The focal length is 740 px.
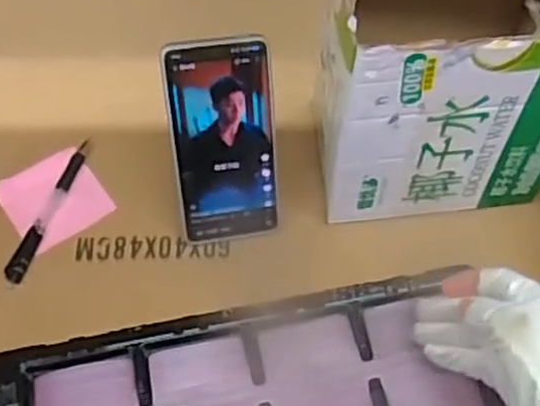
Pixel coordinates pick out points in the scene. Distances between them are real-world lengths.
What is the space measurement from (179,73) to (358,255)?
0.204 metres

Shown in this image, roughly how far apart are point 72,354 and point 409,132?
29.0 cm

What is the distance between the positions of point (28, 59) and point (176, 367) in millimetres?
351

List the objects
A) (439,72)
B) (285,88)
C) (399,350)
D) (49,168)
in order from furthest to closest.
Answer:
(285,88)
(49,168)
(399,350)
(439,72)

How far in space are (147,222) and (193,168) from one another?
3.05 inches

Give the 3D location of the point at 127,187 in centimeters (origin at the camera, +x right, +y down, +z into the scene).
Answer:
(-12.0, -1.3, 63.0)

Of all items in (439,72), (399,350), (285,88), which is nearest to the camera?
(439,72)

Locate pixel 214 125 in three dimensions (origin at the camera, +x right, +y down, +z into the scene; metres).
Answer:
(-0.041, -0.058, 0.552)

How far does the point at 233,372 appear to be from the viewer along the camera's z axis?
553 mm

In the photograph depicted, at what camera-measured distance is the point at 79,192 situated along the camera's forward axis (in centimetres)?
62.5

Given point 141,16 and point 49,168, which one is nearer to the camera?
point 49,168

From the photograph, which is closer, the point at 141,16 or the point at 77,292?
the point at 77,292

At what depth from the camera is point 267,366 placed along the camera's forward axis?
0.555 m

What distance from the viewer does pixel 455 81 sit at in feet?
1.572

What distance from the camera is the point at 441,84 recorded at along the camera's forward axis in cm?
48.0

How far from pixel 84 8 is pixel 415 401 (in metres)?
0.502

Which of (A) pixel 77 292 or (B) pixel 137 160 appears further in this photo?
(B) pixel 137 160

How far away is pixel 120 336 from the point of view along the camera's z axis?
0.555 metres

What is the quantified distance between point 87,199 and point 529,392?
0.376m

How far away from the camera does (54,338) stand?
0.560 metres

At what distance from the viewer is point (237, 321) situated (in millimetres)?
567

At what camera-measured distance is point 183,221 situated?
604 mm

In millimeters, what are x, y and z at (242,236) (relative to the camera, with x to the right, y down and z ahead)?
(-22, 27, 606)
